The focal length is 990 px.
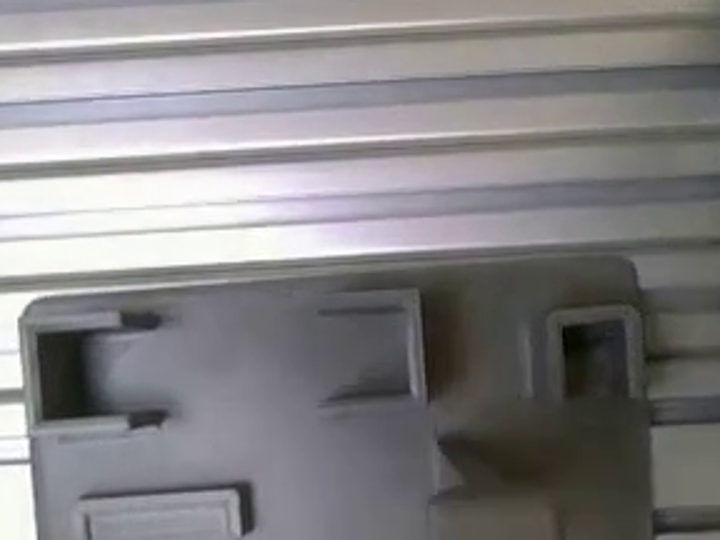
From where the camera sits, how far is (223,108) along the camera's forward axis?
0.363 meters

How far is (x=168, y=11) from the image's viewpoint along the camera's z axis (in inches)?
14.46

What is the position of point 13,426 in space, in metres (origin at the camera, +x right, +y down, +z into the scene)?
(-0.124, 0.057, 0.354)

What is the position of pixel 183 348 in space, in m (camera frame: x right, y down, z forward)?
(-0.061, 0.028, 0.346)

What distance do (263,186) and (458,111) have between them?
0.244 feet

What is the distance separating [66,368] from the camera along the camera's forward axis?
1.097 feet

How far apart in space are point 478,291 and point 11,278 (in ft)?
0.548

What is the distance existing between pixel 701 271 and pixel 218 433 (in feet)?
0.594

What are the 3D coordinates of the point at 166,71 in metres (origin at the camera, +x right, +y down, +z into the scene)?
(-0.069, -0.070, 0.365)

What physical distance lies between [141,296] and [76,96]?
0.076 metres

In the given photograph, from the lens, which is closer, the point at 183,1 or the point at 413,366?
the point at 413,366

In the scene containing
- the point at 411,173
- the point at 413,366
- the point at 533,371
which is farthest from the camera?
the point at 411,173

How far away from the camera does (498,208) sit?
0.355m

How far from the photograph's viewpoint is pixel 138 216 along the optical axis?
1.180ft

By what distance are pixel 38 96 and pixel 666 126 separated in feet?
0.737

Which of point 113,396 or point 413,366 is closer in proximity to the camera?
point 413,366

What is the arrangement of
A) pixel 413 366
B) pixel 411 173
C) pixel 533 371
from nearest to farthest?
1. pixel 413 366
2. pixel 533 371
3. pixel 411 173

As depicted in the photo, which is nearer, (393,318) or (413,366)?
(413,366)

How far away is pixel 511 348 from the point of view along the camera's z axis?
0.343 meters

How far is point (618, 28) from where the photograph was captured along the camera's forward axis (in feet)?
1.180

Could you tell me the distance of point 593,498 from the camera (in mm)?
337

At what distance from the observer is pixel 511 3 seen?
1.188 feet
